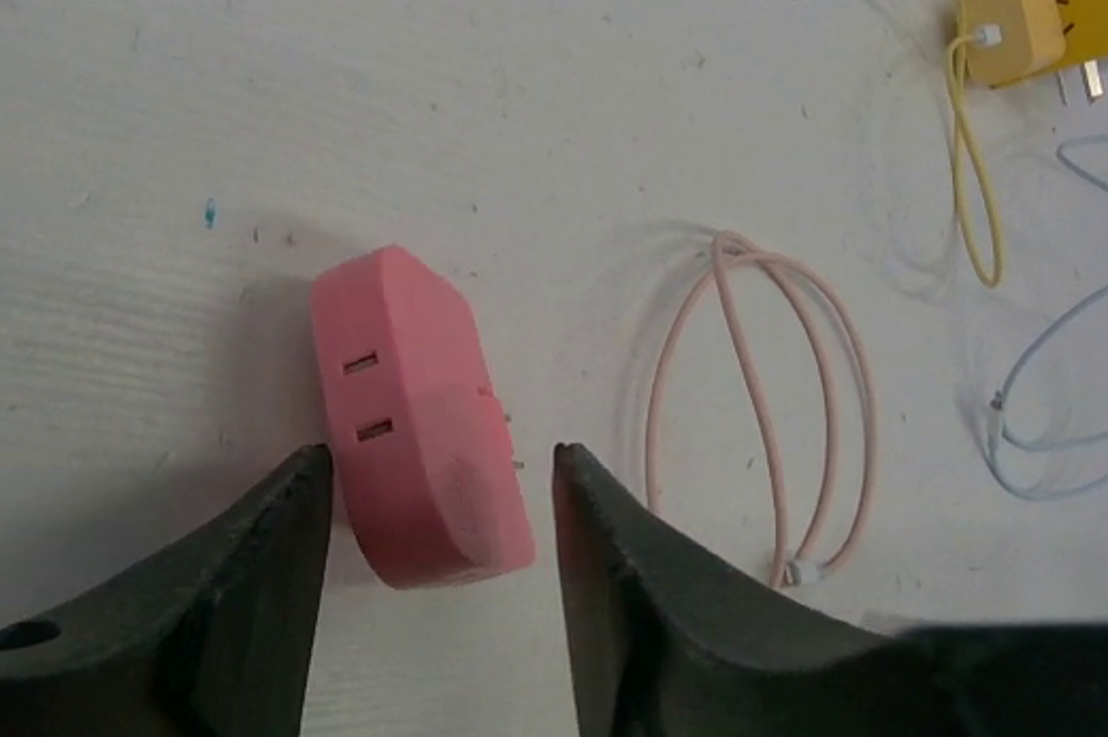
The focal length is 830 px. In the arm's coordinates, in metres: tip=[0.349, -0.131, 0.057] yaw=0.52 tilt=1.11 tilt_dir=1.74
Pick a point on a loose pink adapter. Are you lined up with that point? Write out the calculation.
Loose pink adapter: at (418, 422)
Where the gripper would land if lowered vertically: (437, 459)
Offset right in the picture ≈ -0.002 m
Offset up in the picture ≈ 0.007 m
Picture right, in the arm's axes = (cos(yaw), sin(yaw)) = (cos(0.52), sin(0.52)) = (0.868, 0.497)
Picture up, in the arm's axes = (-sin(yaw), cos(yaw)) = (-0.497, 0.868)
Move = offset right × picture right + offset up × picture up = -0.002 × (0.868, 0.497) + 0.007 × (-0.497, 0.868) = (-0.005, 0.005) m
Target = tip + move = (0.349, -0.131) + (-0.005, 0.005) = (0.344, -0.126) m
Distance to move = √((-0.005)² + 0.005²) = 0.007 m
Lined up (within 0.02 m)? 0.007 < 0.02, so yes
